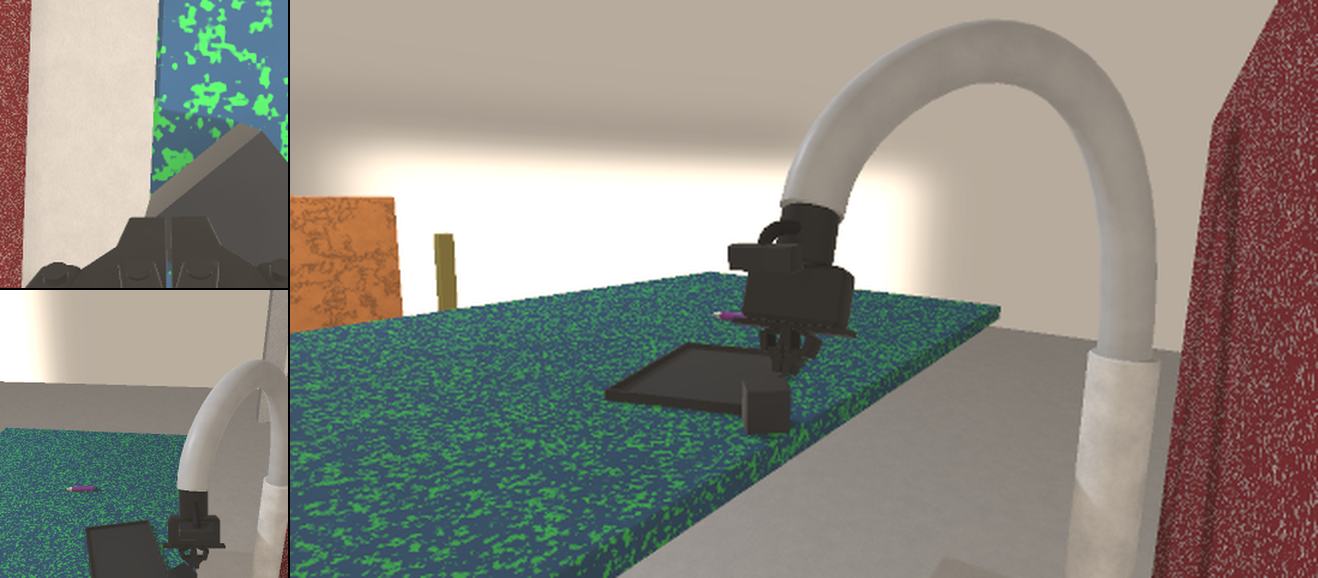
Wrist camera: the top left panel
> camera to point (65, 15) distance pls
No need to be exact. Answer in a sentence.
The distance from the camera to point (65, 15) comes out to 97 centimetres.
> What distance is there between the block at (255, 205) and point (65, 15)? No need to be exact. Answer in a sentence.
The distance from the block at (255, 205) to point (65, 15) is 94 centimetres.
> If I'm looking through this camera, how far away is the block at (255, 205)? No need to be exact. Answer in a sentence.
From the lens, the block at (255, 205) is about 11 centimetres away.
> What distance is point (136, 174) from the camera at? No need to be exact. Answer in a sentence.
Seen from the camera, point (136, 174) lies at a depth of 100 centimetres.
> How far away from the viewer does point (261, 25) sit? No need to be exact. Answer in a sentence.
Seen from the camera, point (261, 25) lies at a depth of 15 centimetres.
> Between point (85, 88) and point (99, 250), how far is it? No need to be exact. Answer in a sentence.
The actual distance between point (99, 250) and point (85, 88) is close to 38 centimetres.
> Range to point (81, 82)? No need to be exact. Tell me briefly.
Point (81, 82) lies at roughly 98 centimetres from the camera.
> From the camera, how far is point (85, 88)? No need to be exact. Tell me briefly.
Along the camera's viewing axis, point (85, 88) is 98 centimetres out.
